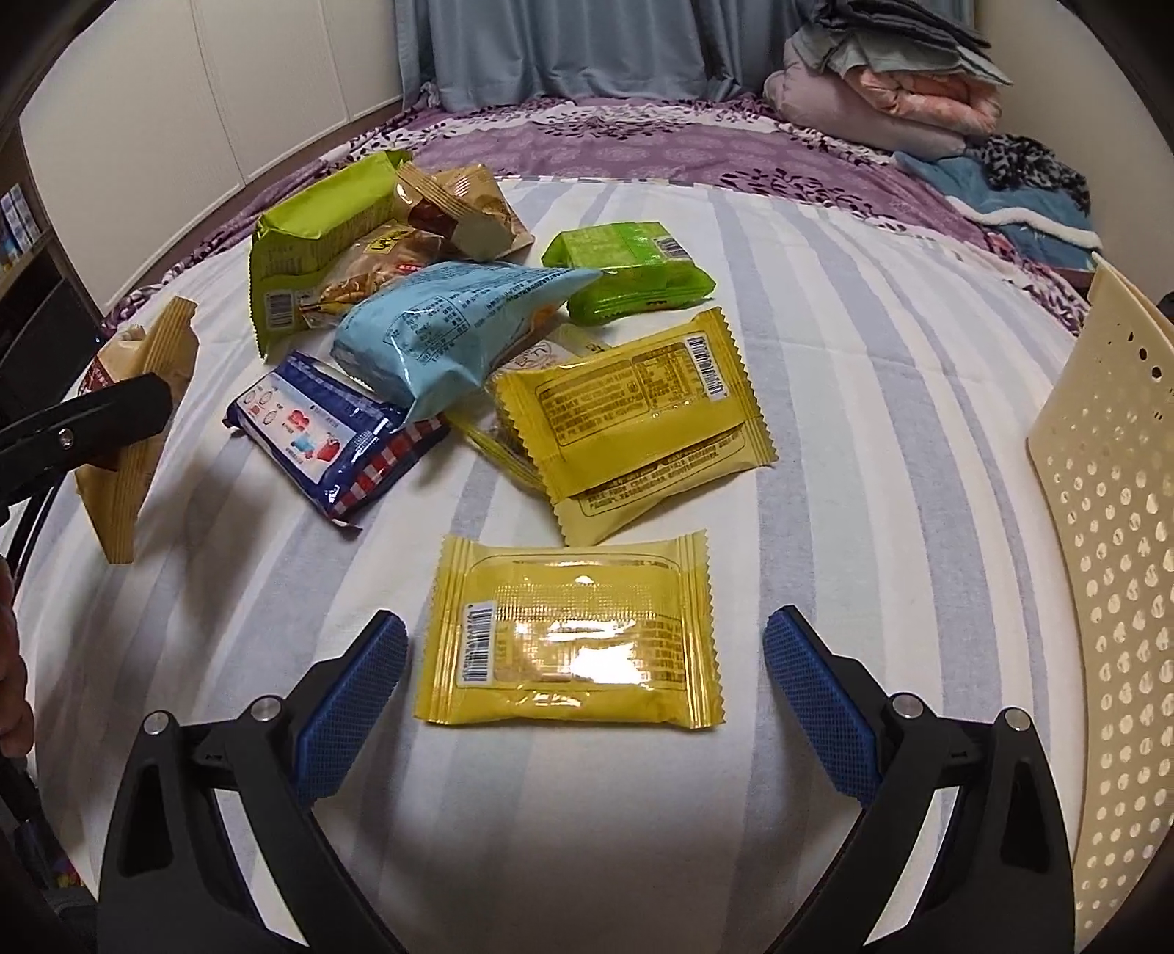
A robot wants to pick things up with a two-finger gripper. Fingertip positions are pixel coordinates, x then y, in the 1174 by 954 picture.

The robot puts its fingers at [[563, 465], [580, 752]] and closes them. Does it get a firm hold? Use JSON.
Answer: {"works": false, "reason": "blocked"}

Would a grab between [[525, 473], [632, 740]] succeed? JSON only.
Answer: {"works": false, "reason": "blocked"}

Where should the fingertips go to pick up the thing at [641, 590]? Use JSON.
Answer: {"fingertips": [[408, 644], [733, 612]]}

